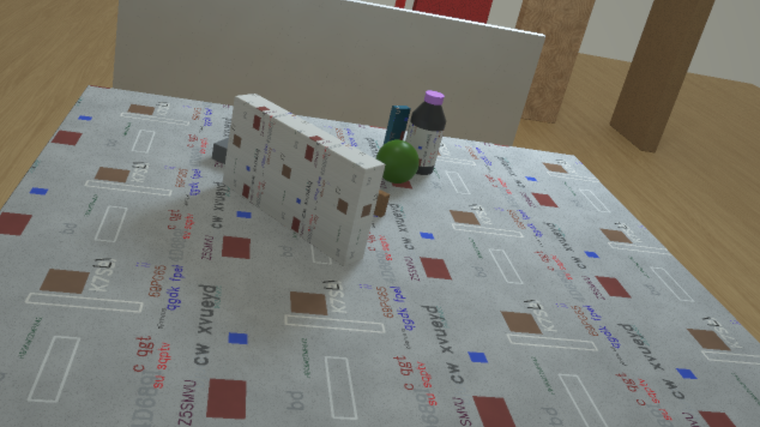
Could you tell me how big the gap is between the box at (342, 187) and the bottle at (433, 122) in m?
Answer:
0.27
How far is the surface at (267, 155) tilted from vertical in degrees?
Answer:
0
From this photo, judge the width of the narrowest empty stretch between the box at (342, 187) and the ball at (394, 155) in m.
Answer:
0.18
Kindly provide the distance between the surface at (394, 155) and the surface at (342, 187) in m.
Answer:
0.25
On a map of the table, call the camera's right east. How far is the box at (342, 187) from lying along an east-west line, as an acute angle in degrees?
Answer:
41
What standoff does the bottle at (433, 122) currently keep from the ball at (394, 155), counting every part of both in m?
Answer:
0.02
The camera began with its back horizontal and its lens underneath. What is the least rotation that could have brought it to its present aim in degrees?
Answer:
64
